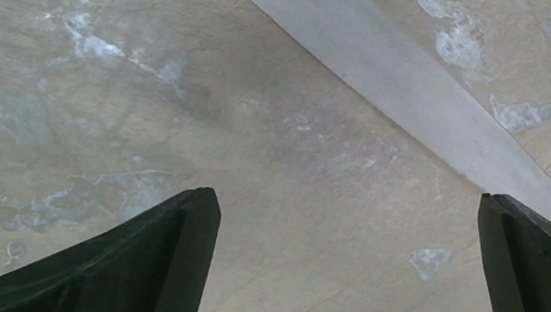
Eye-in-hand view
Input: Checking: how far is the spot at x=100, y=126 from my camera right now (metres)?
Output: 0.181 metres
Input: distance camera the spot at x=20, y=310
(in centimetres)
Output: 7.6 centimetres
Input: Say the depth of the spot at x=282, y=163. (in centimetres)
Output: 18.7 centimetres
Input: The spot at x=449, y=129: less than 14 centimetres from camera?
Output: No
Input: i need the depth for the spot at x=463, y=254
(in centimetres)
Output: 20.8 centimetres
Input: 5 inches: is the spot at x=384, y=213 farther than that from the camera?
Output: Yes
